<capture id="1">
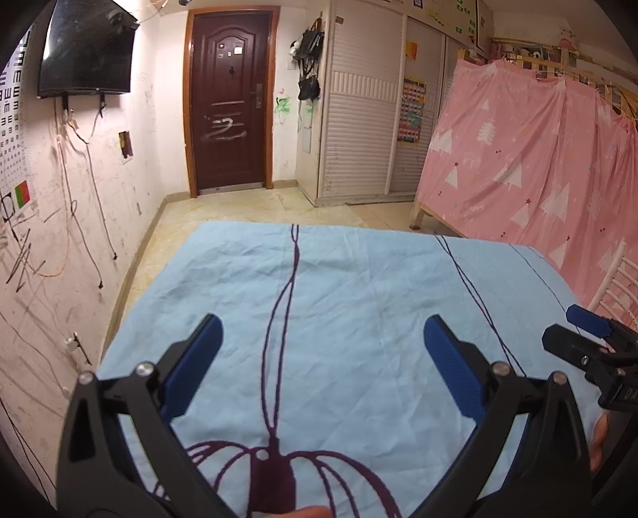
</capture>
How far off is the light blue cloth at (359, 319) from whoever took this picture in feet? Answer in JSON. {"value_ft": 0.7}
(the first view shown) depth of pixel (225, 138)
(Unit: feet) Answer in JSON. {"value_ft": 7.1}
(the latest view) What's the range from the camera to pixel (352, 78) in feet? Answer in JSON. {"value_ft": 5.4}
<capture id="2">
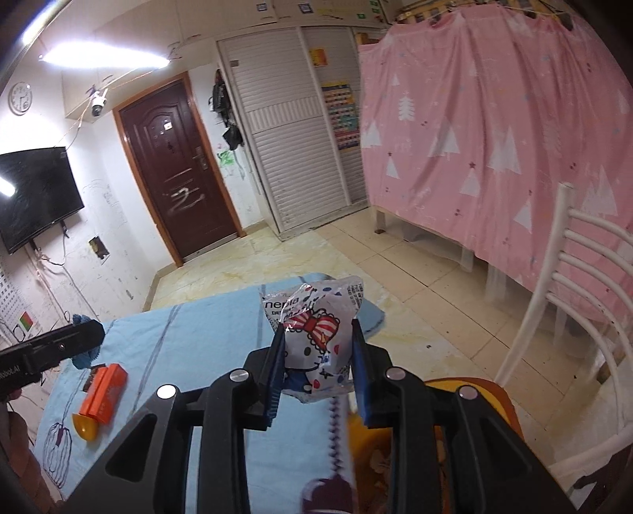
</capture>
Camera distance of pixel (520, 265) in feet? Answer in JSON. {"value_ft": 2.7}
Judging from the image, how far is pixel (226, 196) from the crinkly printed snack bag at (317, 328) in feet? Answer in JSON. {"value_ft": 8.7}
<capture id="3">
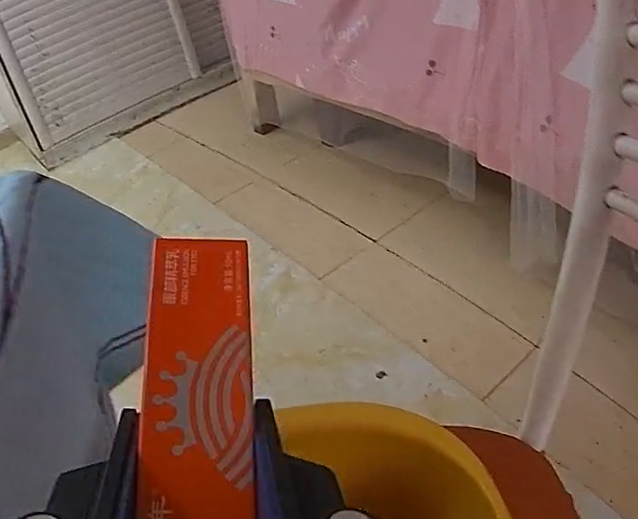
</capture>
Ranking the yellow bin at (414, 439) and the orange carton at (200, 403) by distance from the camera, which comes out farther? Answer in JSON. {"value": "yellow bin"}
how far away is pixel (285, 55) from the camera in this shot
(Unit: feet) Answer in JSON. {"value_ft": 5.2}
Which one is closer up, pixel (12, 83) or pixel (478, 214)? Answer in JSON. {"value": "pixel (478, 214)"}
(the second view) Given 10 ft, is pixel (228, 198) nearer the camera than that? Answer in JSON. {"value": true}
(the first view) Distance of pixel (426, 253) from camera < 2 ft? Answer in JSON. {"value": true}
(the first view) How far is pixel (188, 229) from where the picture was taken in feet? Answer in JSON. {"value_ft": 5.8}
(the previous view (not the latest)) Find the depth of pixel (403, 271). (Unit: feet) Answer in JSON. {"value_ft": 4.8}
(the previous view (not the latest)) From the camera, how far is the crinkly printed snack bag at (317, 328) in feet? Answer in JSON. {"value_ft": 0.3}
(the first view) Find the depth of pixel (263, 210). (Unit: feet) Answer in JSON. {"value_ft": 7.0}
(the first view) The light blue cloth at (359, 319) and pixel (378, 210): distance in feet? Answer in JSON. {"value_ft": 7.3}
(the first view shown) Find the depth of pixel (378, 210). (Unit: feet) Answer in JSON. {"value_ft": 7.6}
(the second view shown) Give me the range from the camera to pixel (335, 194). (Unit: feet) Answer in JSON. {"value_ft": 7.5}
